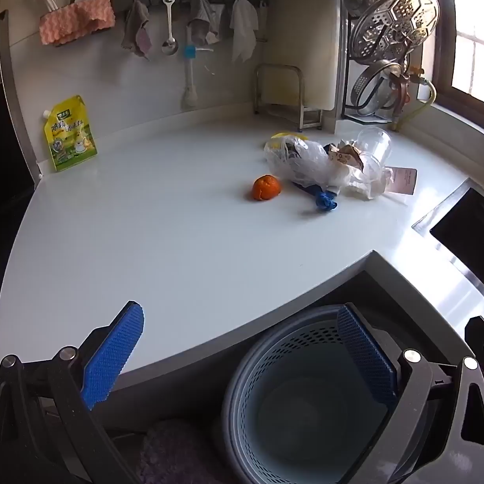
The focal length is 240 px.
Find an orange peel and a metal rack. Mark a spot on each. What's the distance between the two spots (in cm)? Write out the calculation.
Orange peel: pixel (265, 187), depth ≈ 32.2 cm
Metal rack: pixel (281, 90), depth ≈ 55.0 cm
Difference in the image plane ≈ 32.8 cm
Depth difference = 55.0 - 32.2 = 22.8 cm
Total distance = √(difference in the image plane² + depth difference²) = √(32.8² + 22.8²) = 39.9 cm
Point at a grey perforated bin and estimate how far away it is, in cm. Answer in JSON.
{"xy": [303, 397], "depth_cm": 39.0}
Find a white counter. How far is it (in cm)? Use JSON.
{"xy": [161, 229], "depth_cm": 29.5}
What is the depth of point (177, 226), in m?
0.298
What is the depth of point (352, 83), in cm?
46.5
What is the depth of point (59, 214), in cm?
33.7
